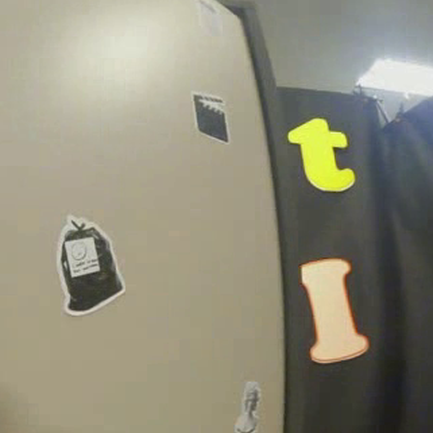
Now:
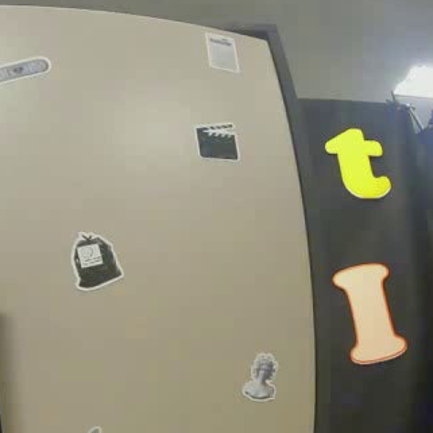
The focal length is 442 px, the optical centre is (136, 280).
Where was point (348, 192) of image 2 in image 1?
[311, 183]
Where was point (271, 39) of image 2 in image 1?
[248, 18]
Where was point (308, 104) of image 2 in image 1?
[277, 90]
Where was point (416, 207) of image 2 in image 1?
[380, 202]
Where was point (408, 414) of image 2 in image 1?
[368, 419]
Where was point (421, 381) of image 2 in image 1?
[383, 383]
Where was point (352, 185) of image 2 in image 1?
[315, 177]
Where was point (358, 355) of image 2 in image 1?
[317, 353]
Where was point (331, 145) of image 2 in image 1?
[294, 134]
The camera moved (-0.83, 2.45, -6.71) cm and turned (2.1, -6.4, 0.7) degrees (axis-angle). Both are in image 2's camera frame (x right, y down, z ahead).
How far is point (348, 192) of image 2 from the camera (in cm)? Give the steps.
Same point in image 1: (311, 183)
Lens distortion: too large to triangulate
Estimated depth ≈ 127.1 cm
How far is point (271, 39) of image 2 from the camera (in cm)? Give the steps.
Same point in image 1: (248, 18)
Lens distortion: too large to triangulate
Estimated depth ≈ 42.8 cm
